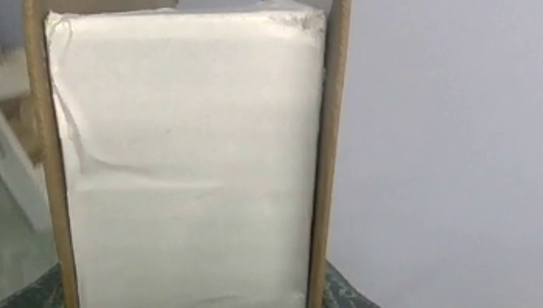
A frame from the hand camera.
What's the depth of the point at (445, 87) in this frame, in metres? 0.695 meters.
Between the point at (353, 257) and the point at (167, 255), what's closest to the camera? The point at (167, 255).
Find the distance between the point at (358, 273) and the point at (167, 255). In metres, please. 0.712 meters.
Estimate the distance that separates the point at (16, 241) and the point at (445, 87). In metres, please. 0.501 meters.
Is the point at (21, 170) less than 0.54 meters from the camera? No.
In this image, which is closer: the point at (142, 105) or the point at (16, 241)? The point at (142, 105).
